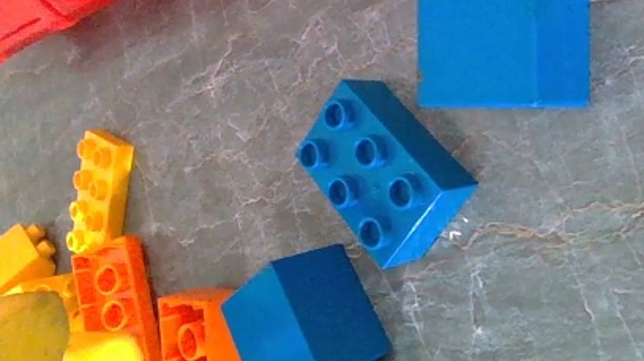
Operator: Suppose the image is a map with north at the bottom. Is the studded blue brick seen at (396, 186) north of the blue lego seen at (502, 8)? Answer in JSON.
Robot: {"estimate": "yes"}
Operator: If this photo were turned upside down, would the studded blue brick seen at (396, 186) show up to the right or left of the blue lego seen at (502, 8)? Answer in JSON.
Robot: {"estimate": "right"}
Operator: After a 90-degree clockwise rotation of the image, is the studded blue brick seen at (396, 186) positioned above or below the blue lego seen at (502, 8)? Answer in JSON.
Robot: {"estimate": "above"}
